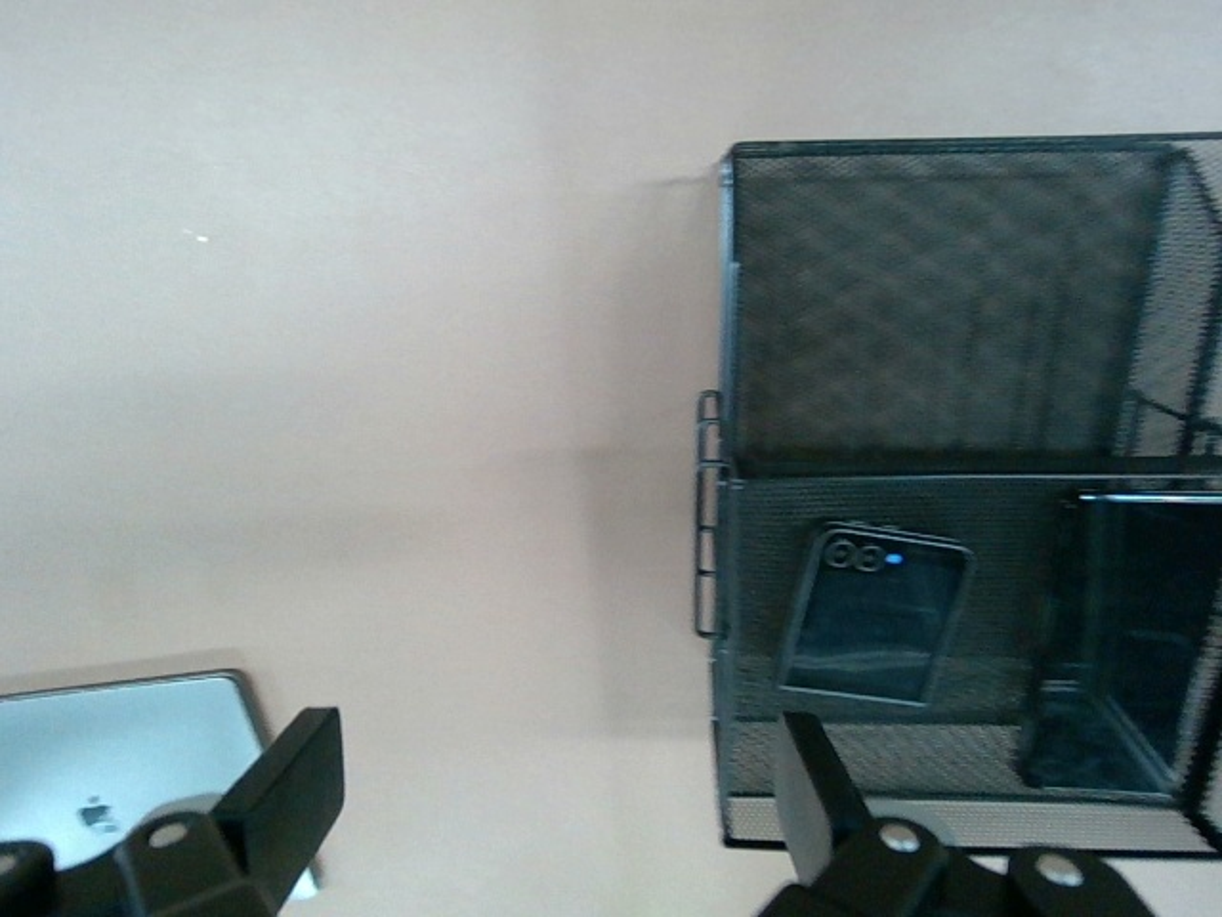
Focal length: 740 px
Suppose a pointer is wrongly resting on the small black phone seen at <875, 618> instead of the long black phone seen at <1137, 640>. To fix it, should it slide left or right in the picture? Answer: right
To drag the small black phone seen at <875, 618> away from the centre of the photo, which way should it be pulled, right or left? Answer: right
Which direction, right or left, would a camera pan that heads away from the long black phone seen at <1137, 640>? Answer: left
